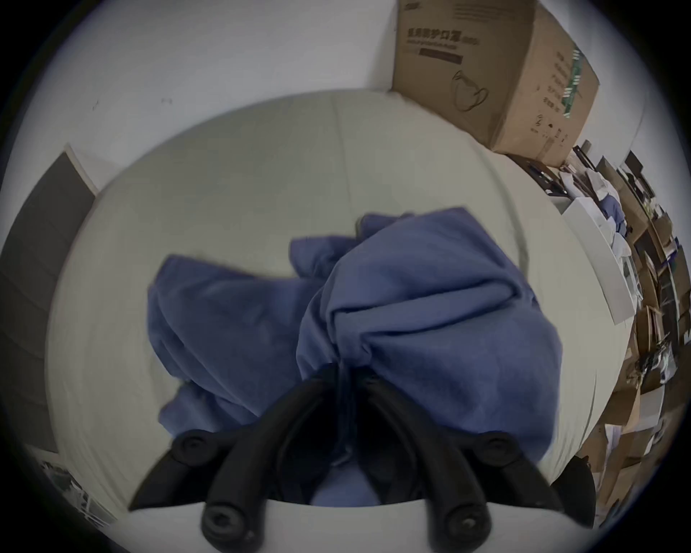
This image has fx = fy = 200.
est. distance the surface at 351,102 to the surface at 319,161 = 39.7 cm
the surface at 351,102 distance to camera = 46.5 cm
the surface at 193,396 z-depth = 12.7 cm
